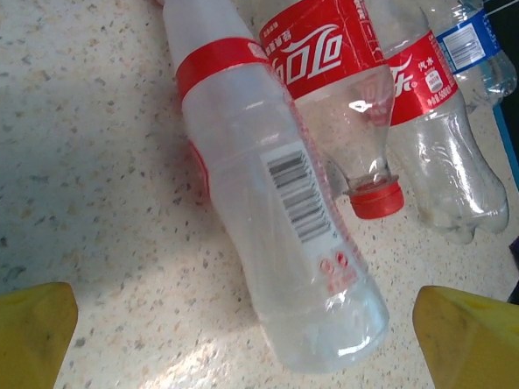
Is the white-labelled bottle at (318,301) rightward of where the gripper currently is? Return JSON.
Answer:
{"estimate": true}
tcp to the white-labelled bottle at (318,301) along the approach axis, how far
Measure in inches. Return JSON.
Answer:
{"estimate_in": 1.2}
